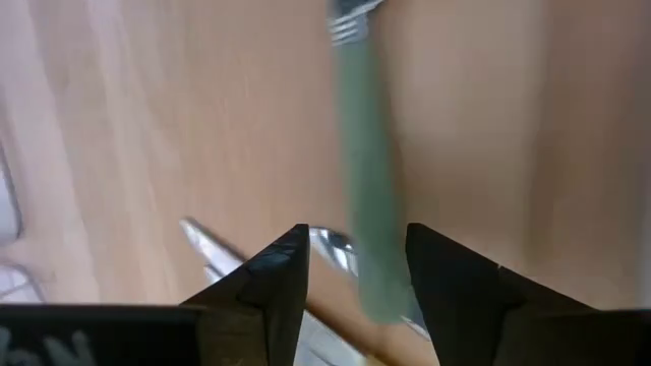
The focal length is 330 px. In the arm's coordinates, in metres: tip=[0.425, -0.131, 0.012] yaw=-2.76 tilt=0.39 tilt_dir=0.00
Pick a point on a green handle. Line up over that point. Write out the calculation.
Green handle: at (364, 183)
Spot straight below the gripper: (368, 231)
Gap right in the picture ~ -0.001 m
Gap up in the picture ~ 0.018 m
Picture right, in the arm's axes = (cos(yaw), sin(yaw)) = (cos(-2.76), sin(-2.76)) = (-0.928, -0.372)
Picture up, in the arm's axes = (-sin(yaw), cos(yaw)) = (0.372, -0.928)
Move = gap right * picture right + gap up * picture up = -0.001 * (-0.928, -0.372) + 0.018 * (0.372, -0.928) = (0.008, -0.016) m
New position = tip + move = (0.425, -0.131) + (0.008, -0.016) = (0.433, -0.147) m
Distance to move = sqrt(0.008**2 + (-0.016)**2) = 0.018 m
Lined up to begin with (within 0.02 m)? 0.018 < 0.02, so yes
